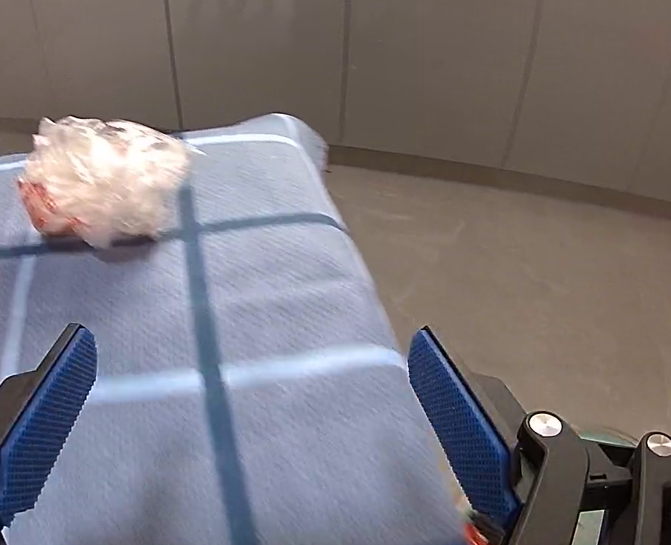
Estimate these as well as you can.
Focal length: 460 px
The spot at <296, 263> has a depth from the camera of 264 mm.
The image puts the spot at <466, 308> at a depth of 904 mm.
A straight line from the spot at <568, 121> to the spot at <466, 308> would be 538 mm long.
The depth of the spot at <341, 48> minus the depth of the spot at <110, 406> comes out to 754 mm.
The distance from the camera to the spot at <245, 447> comes out to 185 mm.
By my estimate, the spot at <485, 167> is 1123 mm from the camera.
The z-distance from the camera to the spot at <568, 121> is 992 mm.
